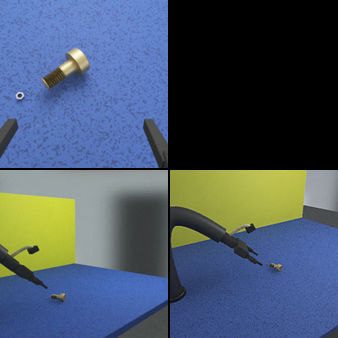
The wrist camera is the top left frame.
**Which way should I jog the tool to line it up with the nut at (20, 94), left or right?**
left

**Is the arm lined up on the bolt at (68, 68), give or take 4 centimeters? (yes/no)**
Yes

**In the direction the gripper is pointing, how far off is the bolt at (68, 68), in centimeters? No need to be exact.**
10

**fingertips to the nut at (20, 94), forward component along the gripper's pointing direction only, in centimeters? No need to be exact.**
9

